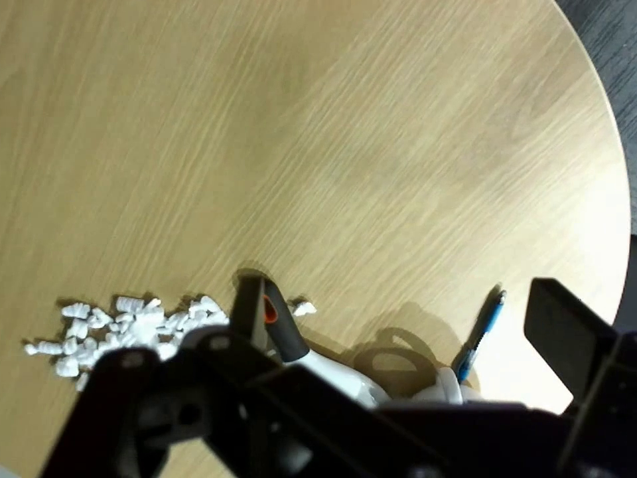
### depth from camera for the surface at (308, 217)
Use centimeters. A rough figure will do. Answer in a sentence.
It's about 51 cm away.

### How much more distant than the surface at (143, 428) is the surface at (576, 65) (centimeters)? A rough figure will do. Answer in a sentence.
I'd say 34 cm.

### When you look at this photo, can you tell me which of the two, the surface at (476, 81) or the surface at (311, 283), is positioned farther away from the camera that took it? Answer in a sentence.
It's the surface at (311, 283).

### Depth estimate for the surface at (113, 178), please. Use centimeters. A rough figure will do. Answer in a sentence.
I'd say 50 cm.

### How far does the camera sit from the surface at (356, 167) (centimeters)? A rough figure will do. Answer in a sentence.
It's 49 cm away.

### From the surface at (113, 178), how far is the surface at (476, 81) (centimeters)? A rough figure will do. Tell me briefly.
Just about 37 cm.

